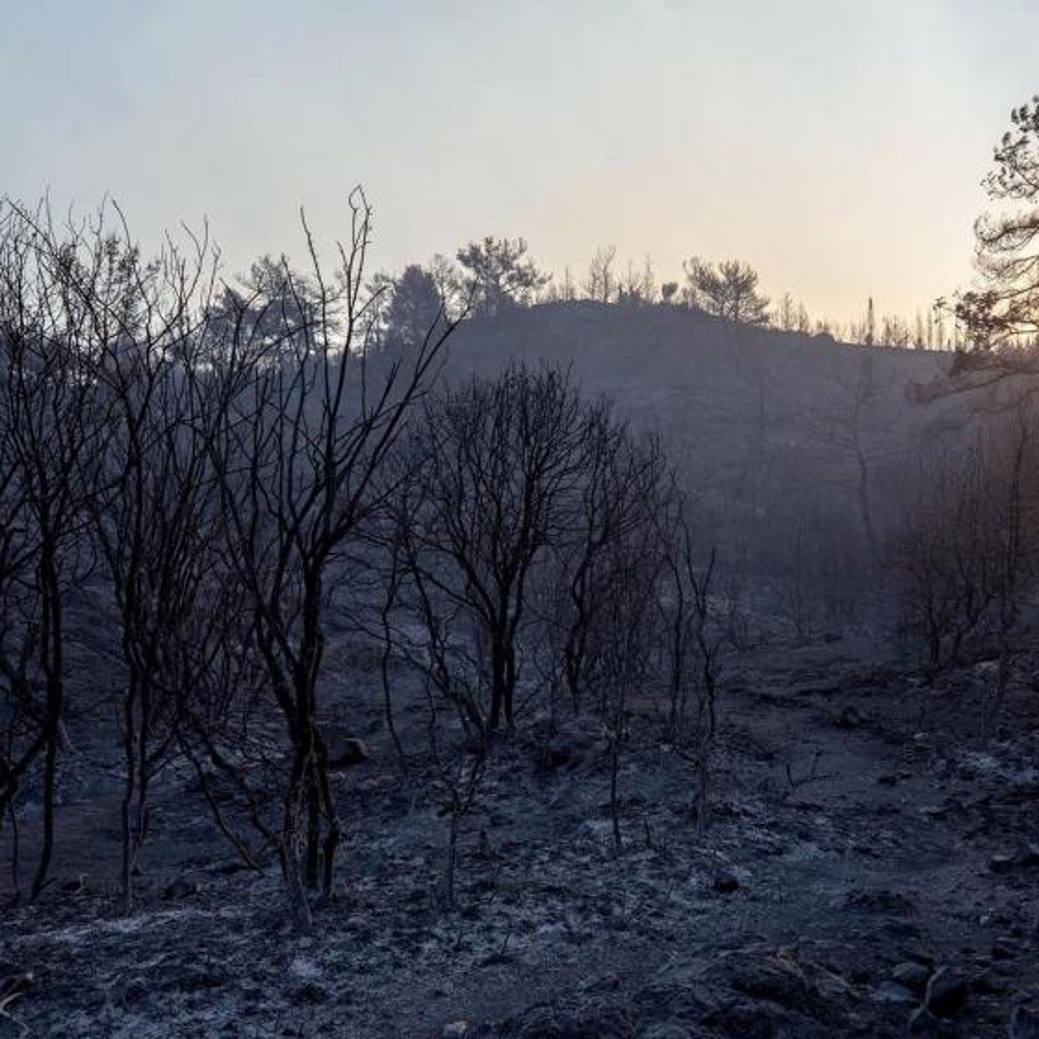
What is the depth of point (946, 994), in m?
3.992
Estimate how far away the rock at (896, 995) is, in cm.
414.1
